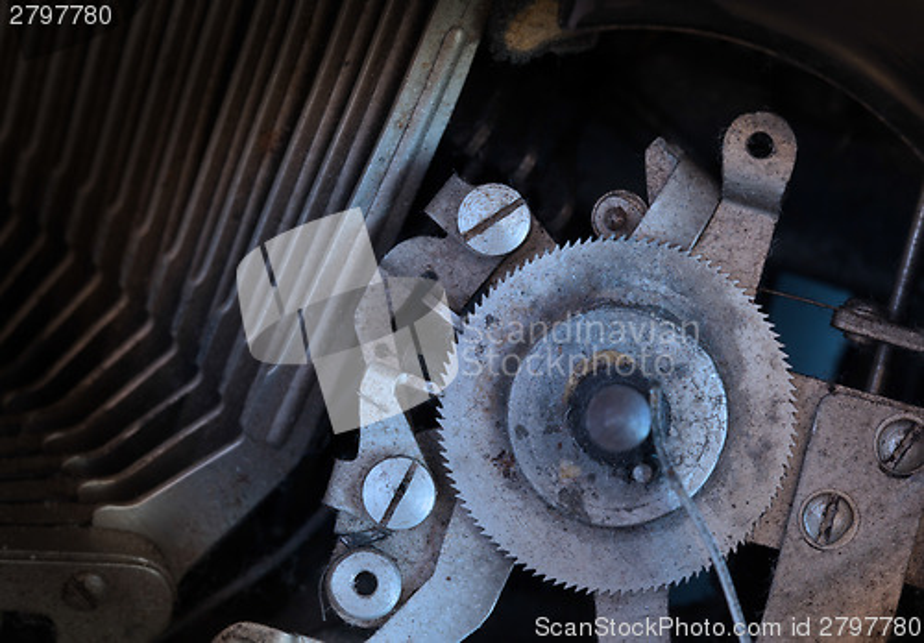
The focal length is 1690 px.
Find the distance between the small screw at column 398, row 492 and the camera.
Answer: About 154 mm
Find the distance between the metal bracket at column 749, row 196 and the camera.
Answer: About 157 mm
Find the distance between the metal gear wheel and the camera.
Answer: About 152 mm
Find the distance between the spot at column 217, row 348 and the camera.
Answer: About 178 mm
Find the distance between the spot at column 477, row 462 and the camera.
Answer: About 154 mm
Find the distance between the spot at column 886, row 226 and the camera.
Answer: About 194 mm
How far would I have to move to get from the small screw at column 398, row 492 to the metal bracket at column 749, row 196 in a straight line?
Answer: About 42 mm
